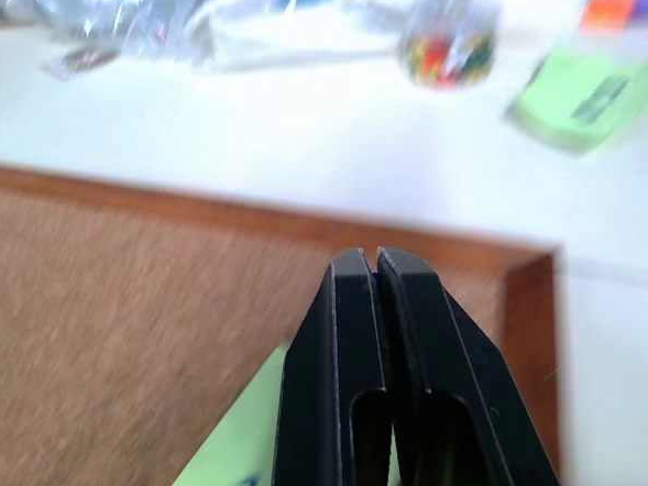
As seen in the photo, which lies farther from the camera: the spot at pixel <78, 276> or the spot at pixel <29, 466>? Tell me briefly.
It would be the spot at pixel <78, 276>.
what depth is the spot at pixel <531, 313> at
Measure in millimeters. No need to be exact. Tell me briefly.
Around 149 mm.
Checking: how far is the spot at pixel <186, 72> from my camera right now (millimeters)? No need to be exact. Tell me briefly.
Roughly 329 mm.
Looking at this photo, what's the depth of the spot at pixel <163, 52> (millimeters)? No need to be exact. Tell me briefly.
Depth: 359 mm.
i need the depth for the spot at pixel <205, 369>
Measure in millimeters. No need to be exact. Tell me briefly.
I'd estimate 146 mm.
